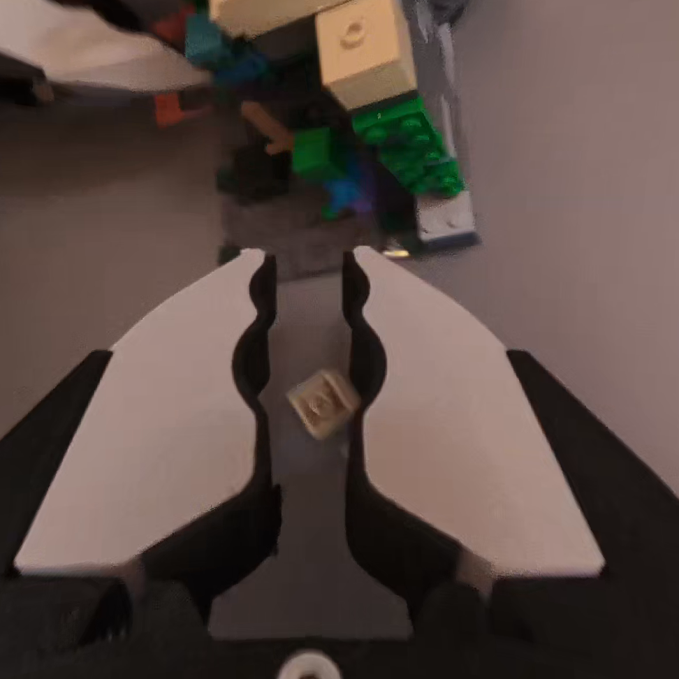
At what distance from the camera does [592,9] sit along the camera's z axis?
17.2 centimetres

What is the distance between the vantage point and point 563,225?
173 millimetres

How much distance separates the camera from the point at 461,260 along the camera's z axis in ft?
0.605

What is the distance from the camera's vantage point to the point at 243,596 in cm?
20.7

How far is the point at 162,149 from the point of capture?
23.6 cm

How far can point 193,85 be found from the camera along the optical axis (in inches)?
7.48
